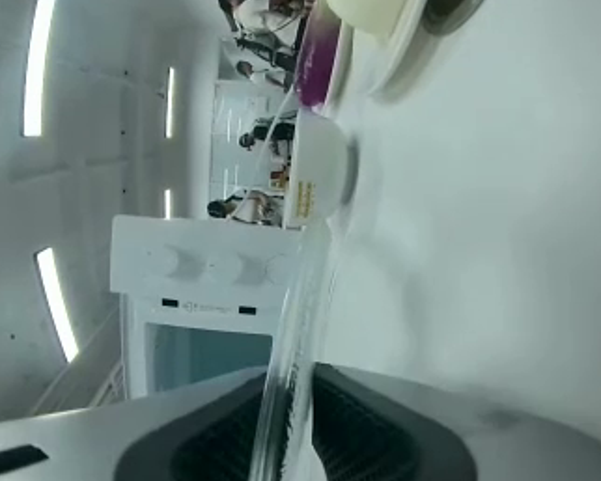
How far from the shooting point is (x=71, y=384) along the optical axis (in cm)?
261.6

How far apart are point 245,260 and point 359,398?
9.78 inches

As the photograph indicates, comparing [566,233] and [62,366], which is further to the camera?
[62,366]

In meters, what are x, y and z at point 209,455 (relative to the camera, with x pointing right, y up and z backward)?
(-0.025, -0.059, -0.064)

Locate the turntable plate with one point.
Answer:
[284, 476]

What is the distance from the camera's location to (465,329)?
0.252 feet

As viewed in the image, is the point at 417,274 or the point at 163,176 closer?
the point at 417,274

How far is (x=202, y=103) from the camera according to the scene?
490.3cm

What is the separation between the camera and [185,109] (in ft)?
16.136

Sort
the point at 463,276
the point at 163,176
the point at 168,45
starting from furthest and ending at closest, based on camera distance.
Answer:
the point at 163,176 > the point at 168,45 > the point at 463,276

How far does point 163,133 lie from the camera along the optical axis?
508.0 cm

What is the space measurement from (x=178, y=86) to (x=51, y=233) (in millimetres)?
3514

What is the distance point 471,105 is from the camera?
7.8 cm

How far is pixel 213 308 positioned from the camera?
34.6cm

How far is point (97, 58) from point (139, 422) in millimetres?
4480

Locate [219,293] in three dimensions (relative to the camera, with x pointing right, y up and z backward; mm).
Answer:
(-93, -61, -316)

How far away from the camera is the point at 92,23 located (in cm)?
247.3

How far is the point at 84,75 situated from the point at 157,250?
4.173 metres
